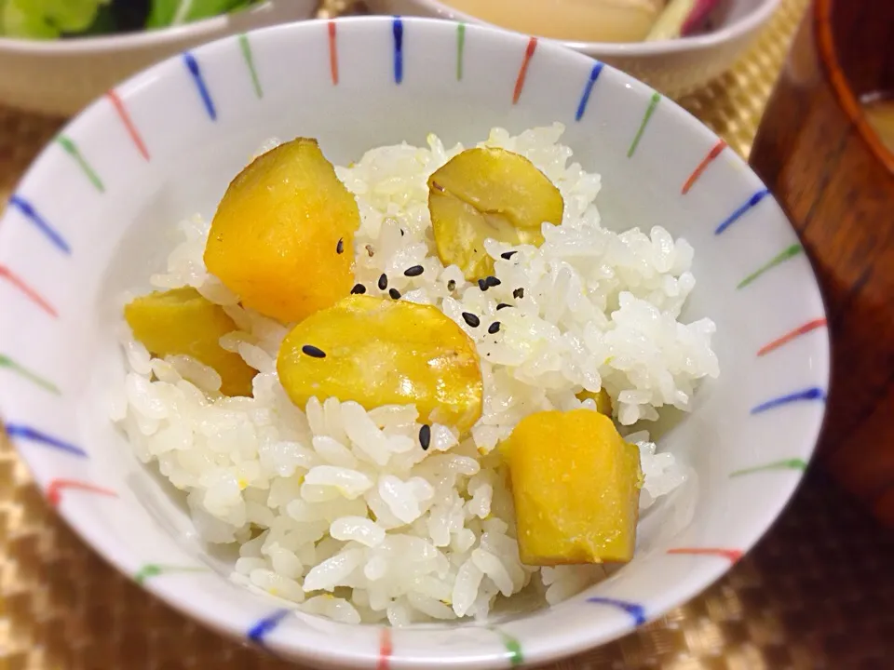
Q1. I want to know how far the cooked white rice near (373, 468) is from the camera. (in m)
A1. 0.16 m

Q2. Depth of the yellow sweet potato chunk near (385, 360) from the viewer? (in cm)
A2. 16 cm

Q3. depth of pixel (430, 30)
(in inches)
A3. 8 in

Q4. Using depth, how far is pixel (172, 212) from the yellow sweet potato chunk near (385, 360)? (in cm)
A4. 5 cm

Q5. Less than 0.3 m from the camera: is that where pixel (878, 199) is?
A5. yes

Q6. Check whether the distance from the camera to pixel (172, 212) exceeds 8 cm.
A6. yes

